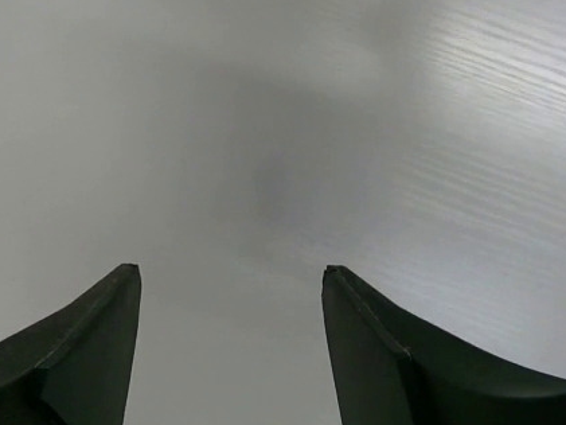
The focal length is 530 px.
What's the depth to point (50, 194)? 0.307 m from the camera.
Please report the distance between the lens and point (481, 77). Estimated at 0.245 m.
Which has more distance from the camera: point (317, 70) or point (440, 421)? Point (317, 70) is the more distant one.
depth of point (174, 210) Roughly 0.295 m from the viewpoint.
In this picture, how far from the camera is point (422, 145)? Around 0.259 m.
I'm checking: point (300, 203) further than 0.12 m from the camera? Answer yes or no. Yes.
How far apart, point to point, are point (174, 210) and point (317, 70)? Straight line: 0.110 m.
